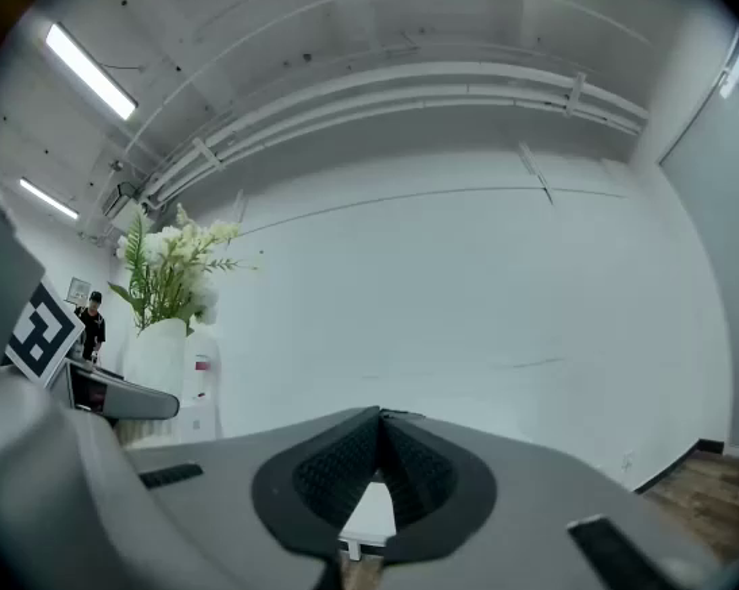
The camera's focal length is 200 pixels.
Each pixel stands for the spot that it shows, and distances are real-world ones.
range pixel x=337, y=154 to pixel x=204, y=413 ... 9.2 feet.
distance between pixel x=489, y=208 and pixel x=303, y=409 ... 6.2 feet.
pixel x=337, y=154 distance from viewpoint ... 6.5 feet.
